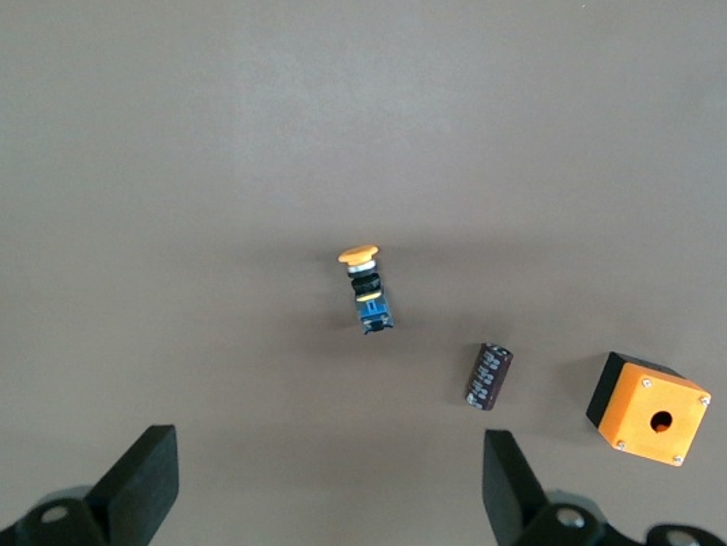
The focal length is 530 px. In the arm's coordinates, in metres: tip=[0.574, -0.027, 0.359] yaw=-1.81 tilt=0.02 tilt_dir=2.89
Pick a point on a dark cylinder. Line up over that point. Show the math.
Dark cylinder: at (491, 375)
Spot straight below the gripper: (354, 266)
Offset right in the picture: about 0.132 m
Offset up in the picture: about -0.110 m
Picture right, in the arm's axes = (cos(yaw), sin(yaw)) = (cos(-1.81), sin(-1.81)) = (-0.237, -0.972)
Picture up, in the arm's axes = (-sin(yaw), cos(yaw)) = (0.972, -0.237)
Move = offset right * picture right + offset up * picture up = 0.132 * (-0.237, -0.972) + (-0.110) * (0.972, -0.237) = (-0.138, -0.102) m
New position = tip + move = (0.574, -0.027) + (-0.138, -0.102) = (0.436, -0.129) m
Distance to move = sqrt((-0.138)^2 + (-0.102)^2) = 0.172 m
Already lined up (within 0.02 m)? 0.172 >= 0.02, so no
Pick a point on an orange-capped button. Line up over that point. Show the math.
Orange-capped button: at (366, 287)
Spot straight below the gripper: (354, 266)
Offset right in the picture: about 0.011 m
Offset up in the picture: about -0.020 m
Picture right, in the arm's axes = (cos(yaw), sin(yaw)) = (cos(-1.81), sin(-1.81)) = (-0.237, -0.972)
Picture up, in the arm's axes = (-sin(yaw), cos(yaw)) = (0.972, -0.237)
Move = offset right * picture right + offset up * picture up = 0.011 * (-0.237, -0.972) + (-0.020) * (0.972, -0.237) = (-0.022, -0.006) m
New position = tip + move = (0.574, -0.027) + (-0.022, -0.006) = (0.552, -0.033) m
Distance to move = sqrt((-0.022)^2 + (-0.006)^2) = 0.023 m
Already lined up (within 0.02 m)? 0.023 >= 0.02, so no
